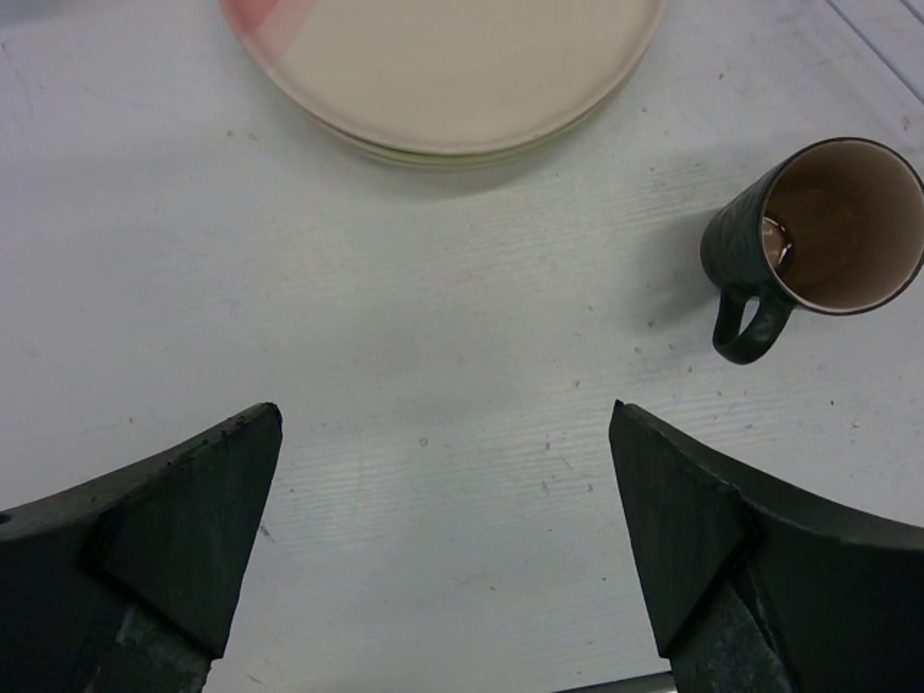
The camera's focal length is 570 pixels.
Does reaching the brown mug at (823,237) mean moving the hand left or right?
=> right
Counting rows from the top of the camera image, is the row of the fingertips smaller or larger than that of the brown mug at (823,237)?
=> larger
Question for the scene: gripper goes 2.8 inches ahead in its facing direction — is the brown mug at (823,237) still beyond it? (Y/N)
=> Y
